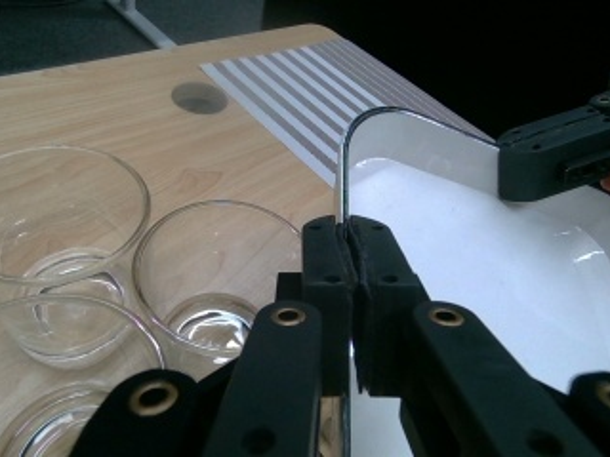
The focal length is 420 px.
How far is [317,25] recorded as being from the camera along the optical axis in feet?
1.761

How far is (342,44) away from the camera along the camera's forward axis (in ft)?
1.705

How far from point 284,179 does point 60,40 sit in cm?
152.5

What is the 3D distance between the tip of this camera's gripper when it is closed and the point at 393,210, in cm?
5.4

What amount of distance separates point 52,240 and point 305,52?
0.355 m

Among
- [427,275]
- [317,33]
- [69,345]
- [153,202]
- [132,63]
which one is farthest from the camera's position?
[317,33]

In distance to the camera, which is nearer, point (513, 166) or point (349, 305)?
point (349, 305)

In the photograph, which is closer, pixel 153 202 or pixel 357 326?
pixel 357 326

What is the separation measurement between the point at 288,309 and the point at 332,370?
1.5cm

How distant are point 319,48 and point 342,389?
489 mm

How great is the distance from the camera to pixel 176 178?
0.990ft

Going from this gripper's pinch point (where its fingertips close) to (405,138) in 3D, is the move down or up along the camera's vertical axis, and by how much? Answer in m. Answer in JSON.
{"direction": "up", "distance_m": 0.043}

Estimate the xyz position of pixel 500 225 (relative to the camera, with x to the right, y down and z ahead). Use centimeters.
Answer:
(8.3, -0.1, 17.6)

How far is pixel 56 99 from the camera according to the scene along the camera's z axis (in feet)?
1.060

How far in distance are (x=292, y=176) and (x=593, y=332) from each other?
0.743ft

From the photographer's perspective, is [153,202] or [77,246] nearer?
[77,246]

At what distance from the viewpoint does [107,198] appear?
0.632ft

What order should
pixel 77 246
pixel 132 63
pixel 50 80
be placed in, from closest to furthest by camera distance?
pixel 77 246 → pixel 50 80 → pixel 132 63

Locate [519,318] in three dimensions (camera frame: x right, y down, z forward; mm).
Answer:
(83, 35, 161)

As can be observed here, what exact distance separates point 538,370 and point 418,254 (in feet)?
0.194

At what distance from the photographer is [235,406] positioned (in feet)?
0.169

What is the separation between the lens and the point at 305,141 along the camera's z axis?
14.55 inches

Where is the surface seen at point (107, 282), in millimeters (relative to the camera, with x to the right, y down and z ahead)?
(-100, 28, 208)

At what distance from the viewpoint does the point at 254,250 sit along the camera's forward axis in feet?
0.661

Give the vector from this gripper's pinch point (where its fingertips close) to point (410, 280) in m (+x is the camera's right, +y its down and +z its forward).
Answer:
(0.011, 0.002, -0.037)

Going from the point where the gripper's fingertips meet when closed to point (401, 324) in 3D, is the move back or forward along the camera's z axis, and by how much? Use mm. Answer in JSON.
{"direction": "back", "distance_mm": 39}

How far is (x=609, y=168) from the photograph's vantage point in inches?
5.98
